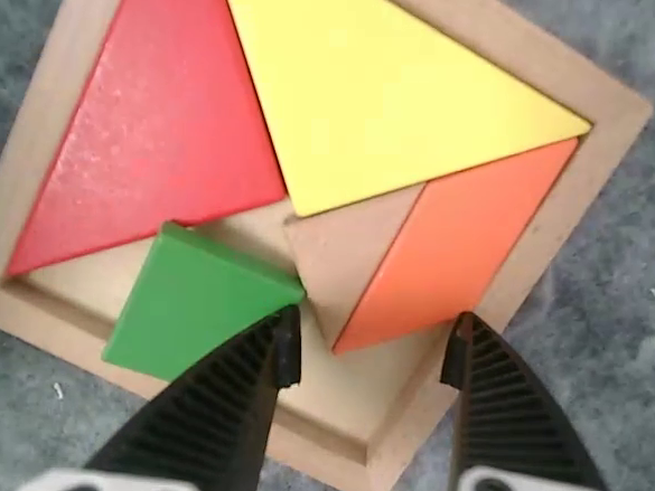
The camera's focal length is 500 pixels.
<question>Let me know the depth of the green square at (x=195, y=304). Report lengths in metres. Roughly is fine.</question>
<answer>Depth: 0.12 m.</answer>
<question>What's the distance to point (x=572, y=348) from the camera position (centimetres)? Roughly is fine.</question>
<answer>Somewhere near 13 cm.</answer>
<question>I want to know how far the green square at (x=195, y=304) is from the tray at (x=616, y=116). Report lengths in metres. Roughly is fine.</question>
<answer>0.11 m</answer>
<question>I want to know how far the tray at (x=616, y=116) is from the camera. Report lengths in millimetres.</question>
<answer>Looks like 111 mm.</answer>
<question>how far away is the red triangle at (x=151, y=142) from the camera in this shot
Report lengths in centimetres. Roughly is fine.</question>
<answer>I'd say 11 cm.</answer>
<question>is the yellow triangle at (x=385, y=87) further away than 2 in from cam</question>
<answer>Yes</answer>
